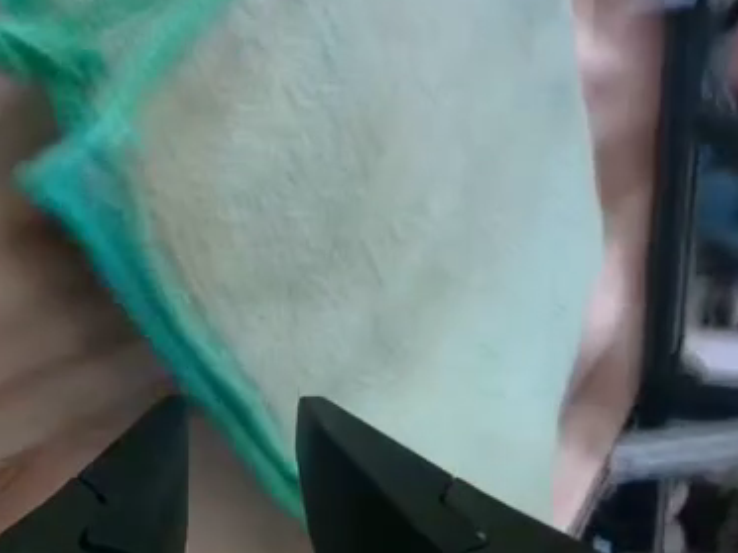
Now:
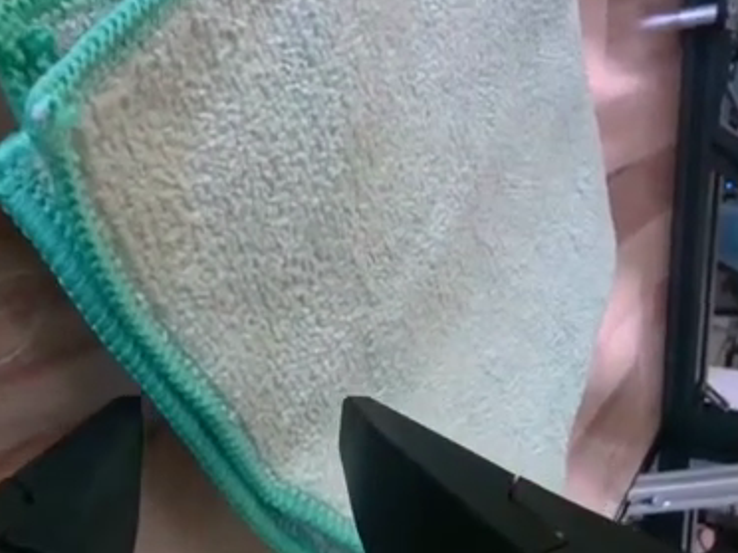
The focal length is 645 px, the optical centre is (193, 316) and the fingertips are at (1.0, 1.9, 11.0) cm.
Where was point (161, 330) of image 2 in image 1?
[200, 322]
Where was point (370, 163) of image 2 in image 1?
[379, 155]
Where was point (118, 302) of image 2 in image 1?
[162, 299]
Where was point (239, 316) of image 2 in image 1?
[265, 305]
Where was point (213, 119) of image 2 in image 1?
[242, 121]
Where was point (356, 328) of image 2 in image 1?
[367, 310]
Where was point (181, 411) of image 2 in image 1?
[216, 397]
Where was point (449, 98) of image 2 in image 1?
[451, 91]
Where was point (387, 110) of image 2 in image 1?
[396, 104]
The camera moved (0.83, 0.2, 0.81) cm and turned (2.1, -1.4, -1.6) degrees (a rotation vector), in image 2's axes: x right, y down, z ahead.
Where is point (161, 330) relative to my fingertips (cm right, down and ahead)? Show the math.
In image 1: (200, 322)
Lens distortion: small
Without the rotation = (200, 322) rotated by (-2.1, 1.4, 1.6) degrees = (215, 346)
Disparity in x = 215 − 161 = 54 px
Pixels from centre = 215 − 193 = 22 px
Depth = (focal length × move right − pixels from centre × move ahead) ÷ disparity = (645 × 0.83 − 22 × 0.81) ÷ 54 = (535.35 − 17.82) ÷ 54 = 517.53 ÷ 54 = 9.6 cm
Right of the camera = (x − centre x) × depth ÷ focal length = (161 − 193) × 9.6 ÷ 645 = -0.5 cm
Down from the camera = (y − centre y) × depth ÷ focal length = (330 − 316) × 9.6 ÷ 645 = 0.2 cm
Offset = (right, down, depth) − fingertips = (-0.5, 0.2, 9.6) − (1.0, 1.9, 11.0) = (-1.5, -1.7, -1.4) cm
Between the fingers? no
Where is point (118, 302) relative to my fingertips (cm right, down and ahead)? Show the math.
In image 1: (162, 299)
Lens distortion: small
Without the rotation = (162, 299) rotated by (-2.1, 1.4, 1.6) degrees = (178, 322)
Disparity in x = 178 − 118 = 60 px
Pixels from centre = 178 − 193 = -15 px
Depth = (focal length × move right − pixels from centre × move ahead) ÷ disparity = (645 × 0.83 − (-15) × 0.81) ÷ 60 = (535.35 − (-12.15)) ÷ 60 = 547.5 ÷ 60 = 9.1 cm
Right of the camera = (x − centre x) × depth ÷ focal length = (118 − 193) × 9.1 ÷ 645 = -1.1 cm
Down from the camera = (y − centre y) × depth ÷ focal length = (302 − 316) × 9.1 ÷ 645 = -0.2 cm
Offset = (right, down, depth) − fingertips = (-1.1, -0.2, 9.1) − (1.0, 1.9, 11.0) = (-2.1, -2.1, -1.9) cm
Between the fingers? no
